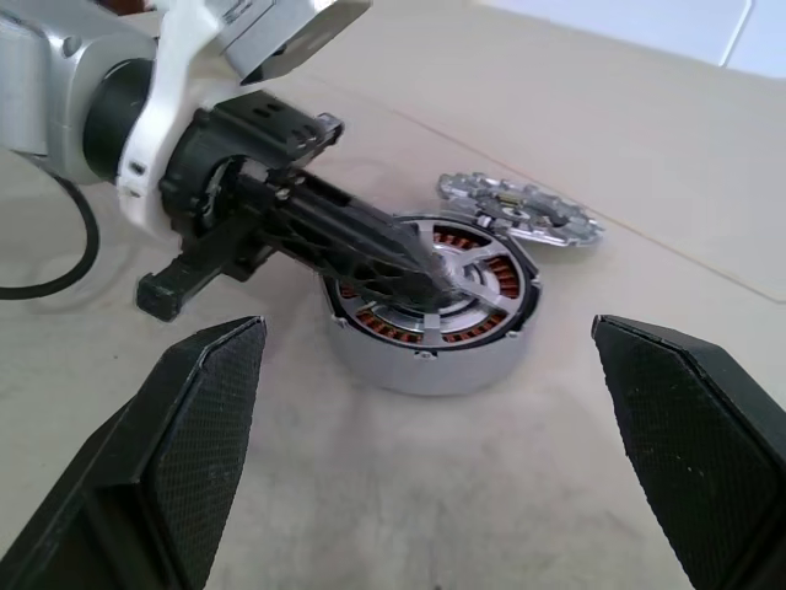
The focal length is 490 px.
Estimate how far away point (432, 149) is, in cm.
34.6
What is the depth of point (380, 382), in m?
0.19
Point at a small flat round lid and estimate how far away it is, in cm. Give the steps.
Position in the image: (521, 205)
Edge pixels: (440, 177), (598, 240)
Apparent span = √((598 − 440)² + (240 − 177)²) = 170 px
Real span ≈ 9.1 cm
Depth = focal length × real span / apparent span = 490 × 9.1 / 170 = 26.2 cm
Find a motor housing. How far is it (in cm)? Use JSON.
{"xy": [430, 332], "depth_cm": 18.2}
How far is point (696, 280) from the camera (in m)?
0.24
